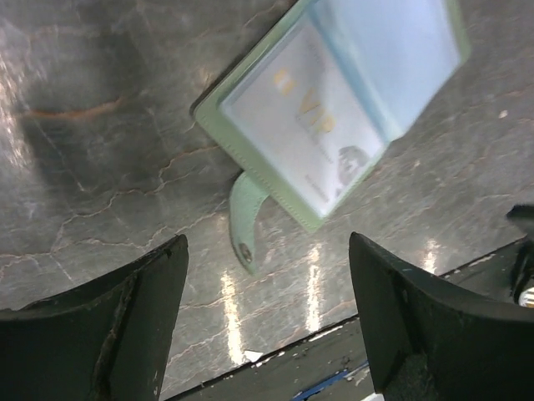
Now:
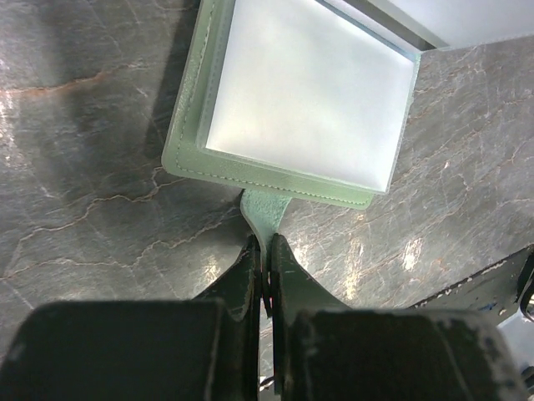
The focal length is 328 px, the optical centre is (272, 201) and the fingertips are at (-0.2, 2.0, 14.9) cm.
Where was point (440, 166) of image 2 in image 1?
[410, 164]
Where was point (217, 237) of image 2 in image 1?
[212, 225]
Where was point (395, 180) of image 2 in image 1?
[369, 176]
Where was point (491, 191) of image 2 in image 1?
[467, 187]
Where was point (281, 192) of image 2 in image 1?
[263, 186]
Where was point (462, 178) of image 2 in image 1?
[435, 175]
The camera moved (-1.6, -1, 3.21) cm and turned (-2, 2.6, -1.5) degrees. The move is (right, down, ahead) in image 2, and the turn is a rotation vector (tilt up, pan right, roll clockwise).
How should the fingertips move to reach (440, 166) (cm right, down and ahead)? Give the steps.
Same point in image 1: (410, 164)
Lens distortion: small
With the camera's turn undone = (410, 164) rotated by (2, -2.6, 1.5) degrees = (394, 157)
Disparity in x = 394 - 440 = -46 px
Pixels from centre = 394 - 272 = 122 px
Depth = (focal length × move right - pixels from centre × move ahead) / disparity = (328 × (-1.6) - 122 × 3.21) / (-46) = (-524.8 - 391.62) / (-46) = -916.42 / (-46) = 19.9 cm
Right of the camera = (x - centre x) × depth / focal length = (440 - 272) × 19.9 / 328 = 10.2 cm
Down from the camera = (y - centre y) × depth / focal length = (166 - 201) × 19.9 / 328 = -2.1 cm
Offset = (right, down, depth) - fingertips = (10.2, -2.1, 19.9) - (-0.2, 2.0, 14.9) = (10.4, -4.1, 5.0) cm
Would the fingertips close on that exact spot? no
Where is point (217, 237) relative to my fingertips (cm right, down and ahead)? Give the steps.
Same point in image 1: (212, 225)
Lens distortion: small
With the camera's turn undone = (212, 225) rotated by (2, -2.6, 1.5) degrees = (196, 212)
Disparity in y = 212 - 237 = -25 px
Pixels from centre = 212 - 201 = 11 px
Depth = (focal length × move down - pixels from centre × move ahead) / disparity = (328 × (-1) - 11 × 3.21) / (-25) = (-328 - 35.31) / (-25) = -363.31 / (-25) = 14.5 cm
Right of the camera = (x - centre x) × depth / focal length = (217 - 272) × 14.5 / 328 = -2.4 cm
Down from the camera = (y - centre y) × depth / focal length = (237 - 201) × 14.5 / 328 = 1.6 cm
Offset = (right, down, depth) - fingertips = (-2.4, 1.6, 14.5) - (-0.2, 2.0, 14.9) = (-2.2, -0.4, -0.4) cm
Would the fingertips close on that exact spot? maybe
